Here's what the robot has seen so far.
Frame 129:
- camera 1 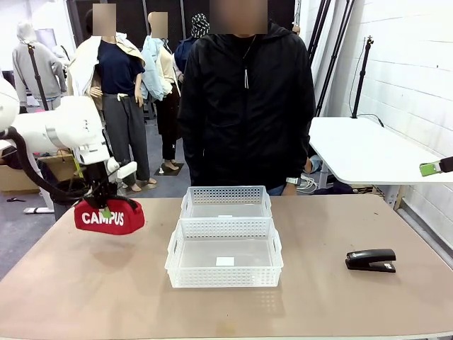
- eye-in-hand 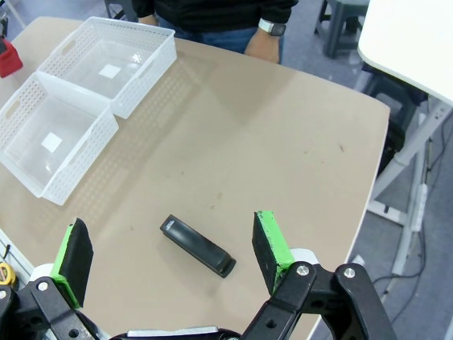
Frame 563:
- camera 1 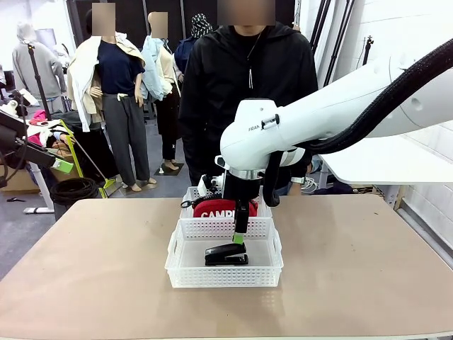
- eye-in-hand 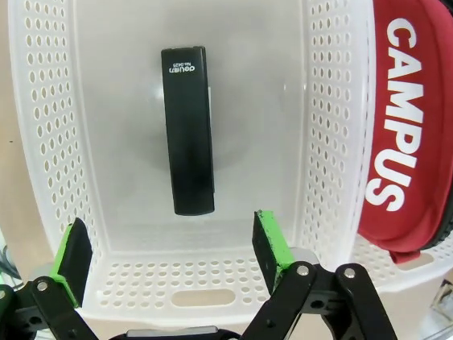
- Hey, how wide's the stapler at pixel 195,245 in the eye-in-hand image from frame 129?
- 3.2 centimetres
